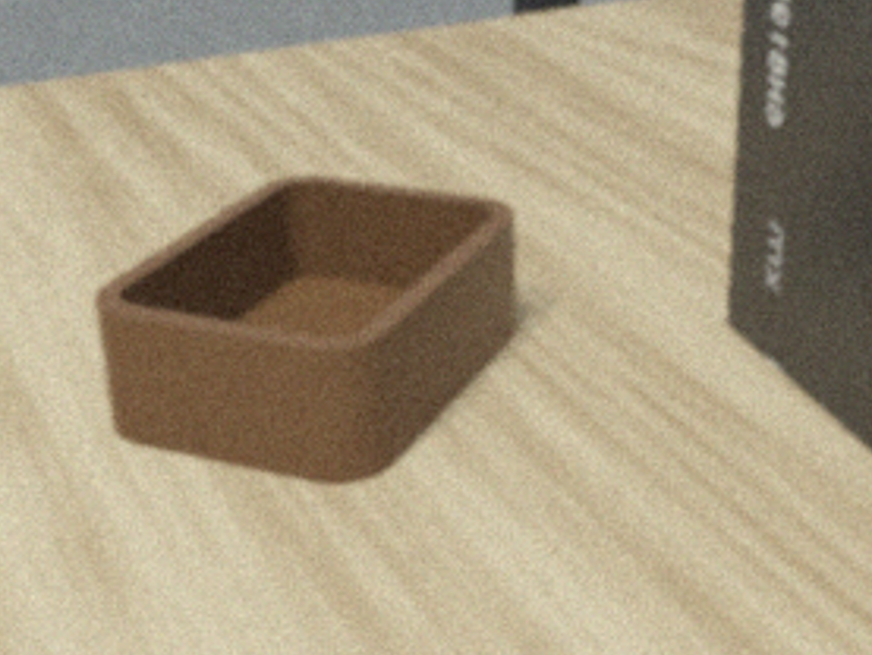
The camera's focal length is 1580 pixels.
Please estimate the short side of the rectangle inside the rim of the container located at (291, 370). approximately 4.5 centimetres
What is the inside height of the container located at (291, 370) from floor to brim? approximately 2.0 centimetres
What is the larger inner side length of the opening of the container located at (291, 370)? approximately 6.3 centimetres
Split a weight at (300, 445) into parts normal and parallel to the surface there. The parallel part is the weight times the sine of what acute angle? approximately 90 deg
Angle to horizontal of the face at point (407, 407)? approximately 90 deg
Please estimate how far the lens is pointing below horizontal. approximately 25 deg
